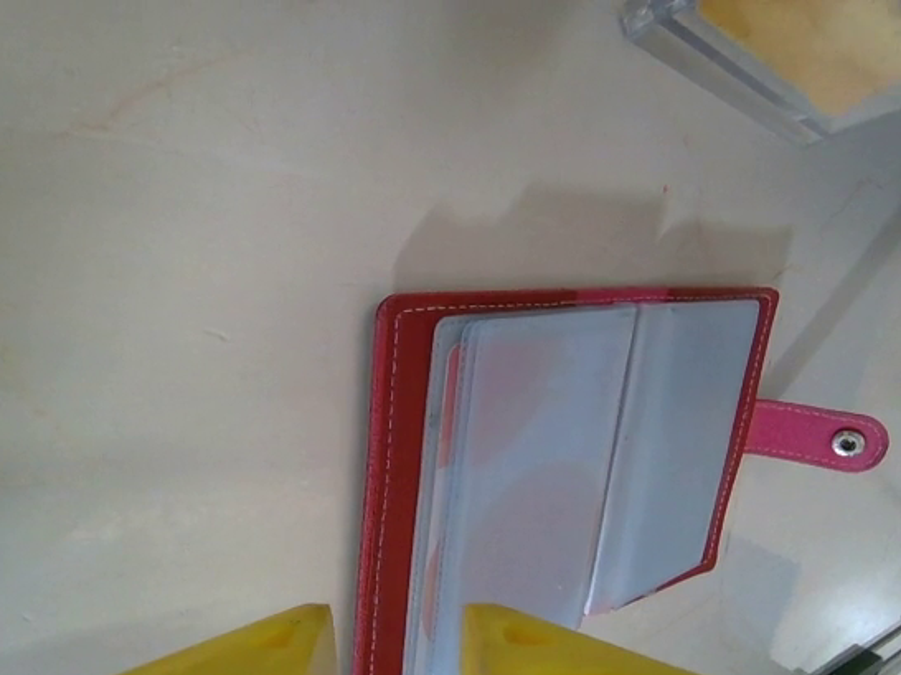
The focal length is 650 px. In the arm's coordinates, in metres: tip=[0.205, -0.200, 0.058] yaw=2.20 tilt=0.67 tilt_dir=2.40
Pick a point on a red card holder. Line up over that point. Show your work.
Red card holder: pixel (799, 433)
Where the gripper would land: (259, 518)
Gap right in the picture ≈ 0.198 m
Gap up in the picture ≈ -0.025 m (as if seen from straight overhead; perspective puts the point's pixel above the landing spot)
Picture right, in the arm's axes = (cos(yaw), sin(yaw)) = (cos(2.20), sin(2.20)) = (-0.589, 0.808)
Picture up, in the arm's axes = (-sin(yaw), cos(yaw)) = (-0.808, -0.589)
Move = gap right * picture right + gap up * picture up = 0.198 * (-0.589, 0.808) + (-0.025) * (-0.808, -0.589) = (-0.096, 0.175) m
Target = tip + move = (0.205, -0.200) + (-0.096, 0.175) = (0.109, -0.025) m
Length of the move = sqrt((-0.096)^2 + 0.175^2) = 0.200 m
Already lined up (within 0.02 m)? 0.200 >= 0.02, so no
